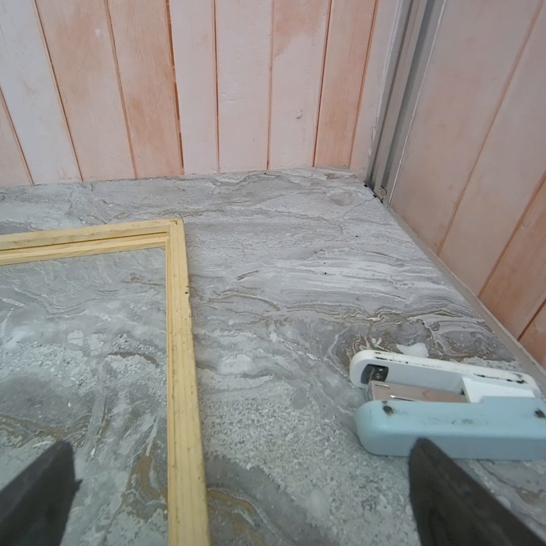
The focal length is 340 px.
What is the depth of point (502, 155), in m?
0.325
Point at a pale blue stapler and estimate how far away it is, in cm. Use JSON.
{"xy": [480, 411], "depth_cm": 18.3}
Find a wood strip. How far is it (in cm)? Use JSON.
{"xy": [361, 3], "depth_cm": 39.9}
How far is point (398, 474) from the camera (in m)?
0.186
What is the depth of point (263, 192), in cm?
43.8
